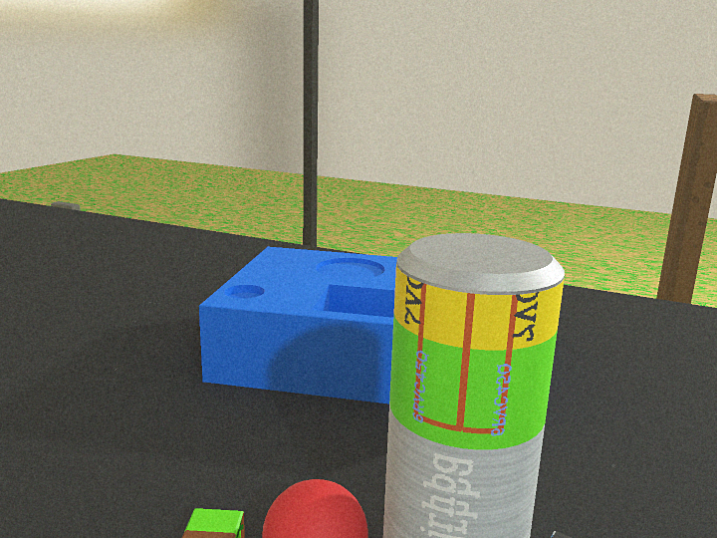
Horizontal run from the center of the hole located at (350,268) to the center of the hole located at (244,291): 8.4 cm
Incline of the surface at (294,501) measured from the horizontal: 25°
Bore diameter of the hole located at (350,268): 4.9 cm
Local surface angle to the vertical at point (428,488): 0°
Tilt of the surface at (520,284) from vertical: 45°
